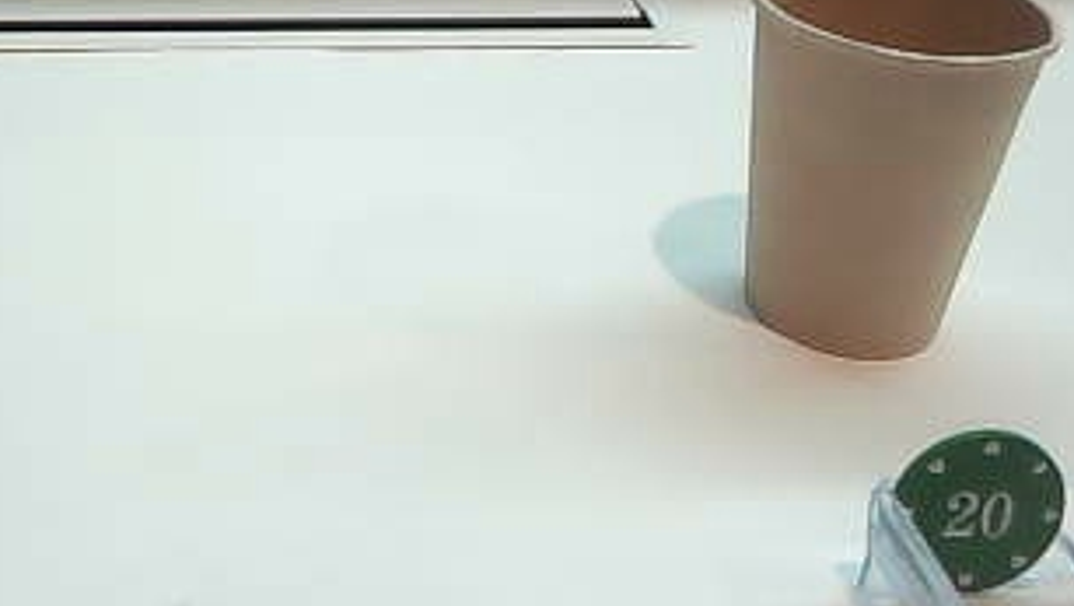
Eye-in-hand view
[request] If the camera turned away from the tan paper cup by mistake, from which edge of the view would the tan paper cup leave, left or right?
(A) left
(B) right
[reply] B
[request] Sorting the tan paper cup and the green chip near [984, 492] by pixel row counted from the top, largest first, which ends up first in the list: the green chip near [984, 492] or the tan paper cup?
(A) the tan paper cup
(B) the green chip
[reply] B
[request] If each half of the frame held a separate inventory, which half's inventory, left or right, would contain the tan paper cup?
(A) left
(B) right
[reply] B
